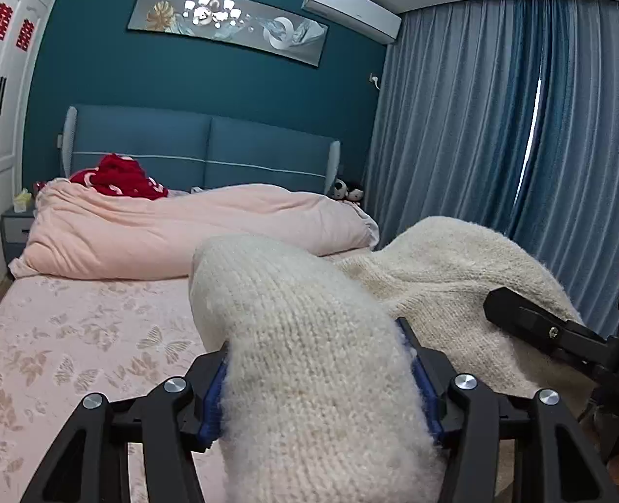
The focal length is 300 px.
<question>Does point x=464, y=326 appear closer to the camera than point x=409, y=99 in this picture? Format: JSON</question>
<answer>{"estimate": true}</answer>
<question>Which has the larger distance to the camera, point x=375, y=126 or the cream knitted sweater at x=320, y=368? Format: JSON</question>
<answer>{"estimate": "point x=375, y=126"}</answer>
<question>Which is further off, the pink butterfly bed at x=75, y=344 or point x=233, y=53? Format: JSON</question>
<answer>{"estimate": "point x=233, y=53"}</answer>
